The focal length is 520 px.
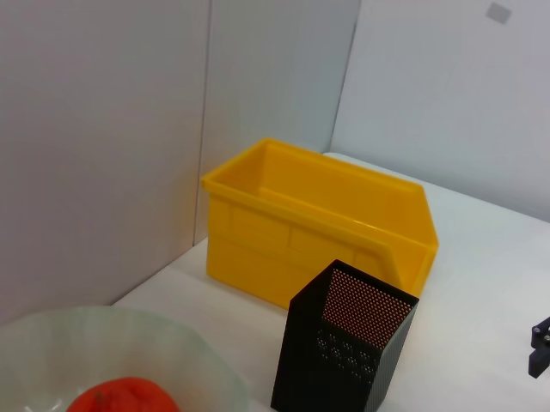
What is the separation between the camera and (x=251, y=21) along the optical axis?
54.0 centimetres

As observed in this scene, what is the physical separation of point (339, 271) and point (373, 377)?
0.310 feet

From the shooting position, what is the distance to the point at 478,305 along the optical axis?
58.0cm

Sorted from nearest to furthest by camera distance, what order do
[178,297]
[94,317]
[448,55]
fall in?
[94,317] < [178,297] < [448,55]

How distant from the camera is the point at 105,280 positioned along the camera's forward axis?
1.561ft

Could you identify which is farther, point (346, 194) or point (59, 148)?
point (346, 194)

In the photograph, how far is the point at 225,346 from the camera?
0.474m

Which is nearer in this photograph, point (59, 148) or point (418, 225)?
point (59, 148)

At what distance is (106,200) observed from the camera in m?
0.436

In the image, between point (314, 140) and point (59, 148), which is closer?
point (59, 148)

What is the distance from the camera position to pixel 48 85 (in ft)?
1.128

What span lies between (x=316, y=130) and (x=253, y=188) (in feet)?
0.926

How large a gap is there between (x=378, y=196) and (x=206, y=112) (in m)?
0.201

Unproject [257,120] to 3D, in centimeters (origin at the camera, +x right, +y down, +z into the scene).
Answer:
(-1.4, -10.6, 63.3)

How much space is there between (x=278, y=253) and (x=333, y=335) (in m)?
0.146

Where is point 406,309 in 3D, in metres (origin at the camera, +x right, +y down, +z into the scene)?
(0.104, 0.077, 0.398)

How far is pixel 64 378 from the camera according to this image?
0.398m

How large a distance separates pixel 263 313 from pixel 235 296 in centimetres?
3.6

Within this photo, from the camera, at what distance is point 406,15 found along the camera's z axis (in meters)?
0.784

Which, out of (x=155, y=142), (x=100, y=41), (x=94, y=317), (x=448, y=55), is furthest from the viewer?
(x=448, y=55)

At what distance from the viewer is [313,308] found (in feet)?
1.371

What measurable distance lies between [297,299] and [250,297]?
0.169 m

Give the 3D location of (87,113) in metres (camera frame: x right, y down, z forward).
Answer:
(-0.132, -0.069, 0.382)
